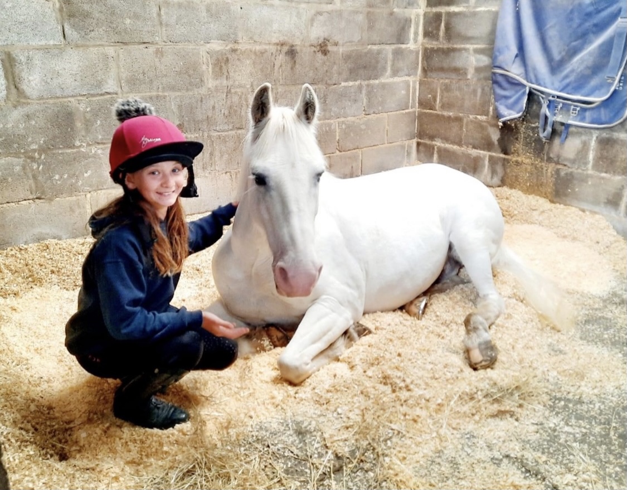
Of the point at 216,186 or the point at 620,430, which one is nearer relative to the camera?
the point at 620,430

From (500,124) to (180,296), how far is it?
119 inches

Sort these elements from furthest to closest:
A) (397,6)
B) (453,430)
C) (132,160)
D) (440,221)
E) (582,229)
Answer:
1. (397,6)
2. (582,229)
3. (440,221)
4. (453,430)
5. (132,160)

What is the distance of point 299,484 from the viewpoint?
4.89 feet

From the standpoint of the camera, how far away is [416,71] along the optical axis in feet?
15.5

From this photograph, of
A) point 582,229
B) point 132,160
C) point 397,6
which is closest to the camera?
point 132,160

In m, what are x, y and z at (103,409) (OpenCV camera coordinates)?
(-0.75, 0.59, 1.76)

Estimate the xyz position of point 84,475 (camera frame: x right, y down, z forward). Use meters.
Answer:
(-0.67, 0.68, 1.46)

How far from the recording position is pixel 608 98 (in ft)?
11.4

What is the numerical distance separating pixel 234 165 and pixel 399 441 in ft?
8.49

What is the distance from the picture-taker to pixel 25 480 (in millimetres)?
1421

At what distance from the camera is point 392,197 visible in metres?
2.52

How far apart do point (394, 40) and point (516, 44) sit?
107 centimetres

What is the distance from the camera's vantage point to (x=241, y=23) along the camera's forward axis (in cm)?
348

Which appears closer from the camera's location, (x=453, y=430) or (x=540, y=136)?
(x=453, y=430)

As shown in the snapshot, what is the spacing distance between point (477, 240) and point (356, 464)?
1386 millimetres

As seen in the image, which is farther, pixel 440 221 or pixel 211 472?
pixel 440 221

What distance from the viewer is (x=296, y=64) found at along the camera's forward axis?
12.6ft

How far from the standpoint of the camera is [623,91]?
11.1 feet

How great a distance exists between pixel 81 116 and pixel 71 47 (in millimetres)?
395

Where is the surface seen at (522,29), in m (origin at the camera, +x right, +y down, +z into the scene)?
(1.60, -1.65, 3.79)

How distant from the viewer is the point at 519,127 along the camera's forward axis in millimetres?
4074

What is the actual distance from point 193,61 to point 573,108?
2.76 meters
